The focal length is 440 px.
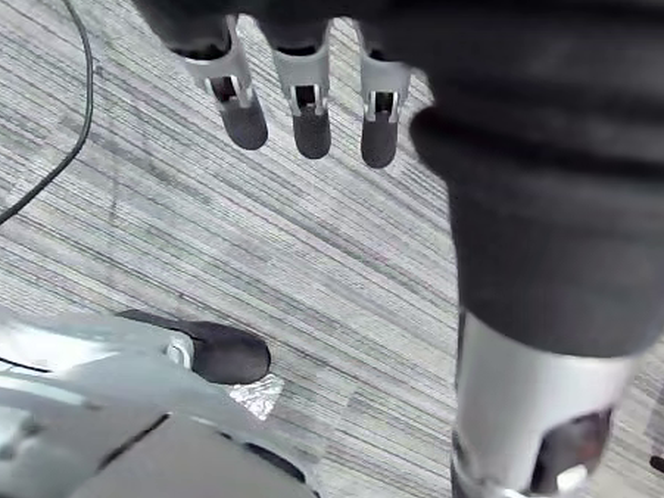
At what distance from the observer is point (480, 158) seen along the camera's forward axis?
41 millimetres

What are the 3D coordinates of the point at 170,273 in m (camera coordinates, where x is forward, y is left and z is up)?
(0.514, 0.178, -0.026)

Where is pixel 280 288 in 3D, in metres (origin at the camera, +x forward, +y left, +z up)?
(0.541, 0.061, -0.046)

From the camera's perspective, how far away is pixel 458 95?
0.041 metres

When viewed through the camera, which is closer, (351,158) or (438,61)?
(438,61)

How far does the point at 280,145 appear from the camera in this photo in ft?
1.739

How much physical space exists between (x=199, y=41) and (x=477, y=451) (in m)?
0.078

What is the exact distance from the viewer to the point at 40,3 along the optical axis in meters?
0.472

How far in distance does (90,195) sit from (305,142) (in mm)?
422

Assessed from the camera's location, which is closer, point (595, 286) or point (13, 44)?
point (595, 286)

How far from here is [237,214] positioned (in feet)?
1.722

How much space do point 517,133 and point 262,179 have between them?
1.657 feet

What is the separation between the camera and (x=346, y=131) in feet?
1.792

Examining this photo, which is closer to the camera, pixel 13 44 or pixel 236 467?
pixel 236 467

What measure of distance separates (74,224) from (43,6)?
0.728ft

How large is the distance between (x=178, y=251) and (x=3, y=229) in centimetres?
16.2

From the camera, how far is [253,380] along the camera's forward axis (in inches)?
20.94

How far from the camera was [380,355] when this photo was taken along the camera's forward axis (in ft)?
1.883

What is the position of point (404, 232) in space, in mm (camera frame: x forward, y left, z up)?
(572, -94, 22)

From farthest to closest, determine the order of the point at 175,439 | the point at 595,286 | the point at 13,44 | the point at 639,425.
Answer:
the point at 639,425 > the point at 13,44 > the point at 175,439 > the point at 595,286

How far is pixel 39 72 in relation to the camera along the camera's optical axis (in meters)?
0.475

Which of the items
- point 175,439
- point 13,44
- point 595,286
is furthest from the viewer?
point 13,44

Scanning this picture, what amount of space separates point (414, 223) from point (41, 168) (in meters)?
0.414
